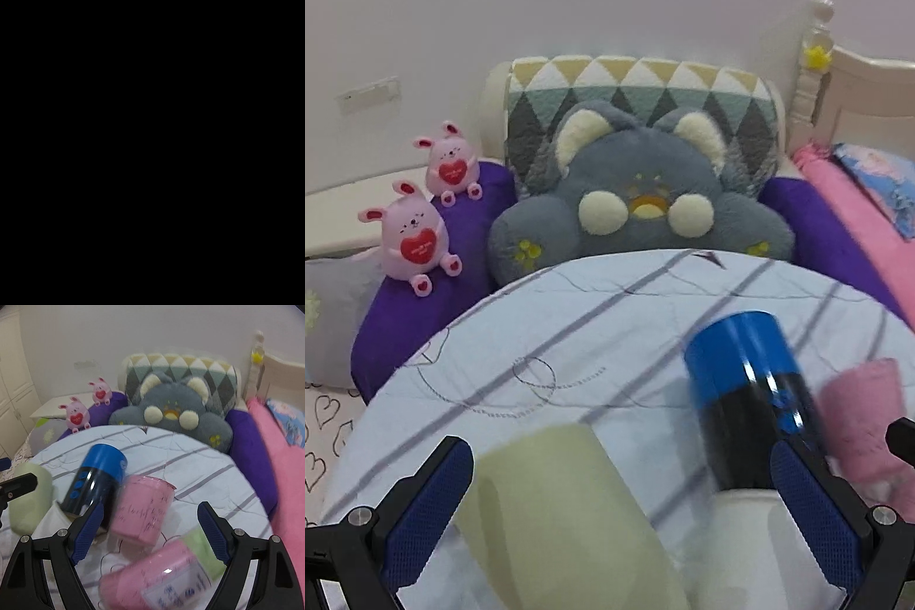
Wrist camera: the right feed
From the camera's point of view, how much farther is the spot at (699, 188) than the white paper cup @ (750, 588), in inches? Answer in JSON. Answer: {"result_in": 23.7}
From the camera's point of view, how much farther is the diamond-patterned pillow @ (645, 97) than the white striped cloth @ (569, 325), in inches? Answer in JSON. Answer: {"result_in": 18.8}
From the camera's point of view, how much farther is the grey plush cushion @ (639, 208) than the pale green cup @ (569, 547), in inches? Answer in JSON. Answer: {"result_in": 23.5}
From the camera's point of view, how much farther is the spot at (728, 206) than the spot at (668, 574), in inches? Answer in JSON. Answer: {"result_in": 23.4}
From the camera's point of view, how much farther is the spot at (360, 100) than the spot at (620, 122), in inches? Answer in JSON. Answer: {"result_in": 4.3}
From the camera's point of view, how much farther is the spot at (747, 156) than the spot at (863, 346), in inches? Answer in JSON. Answer: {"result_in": 21.0}
If I drew a straight line from the spot at (620, 122) to the spot at (863, 346), how long would it be, in inches? Answer in JSON. Answer: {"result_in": 24.8}
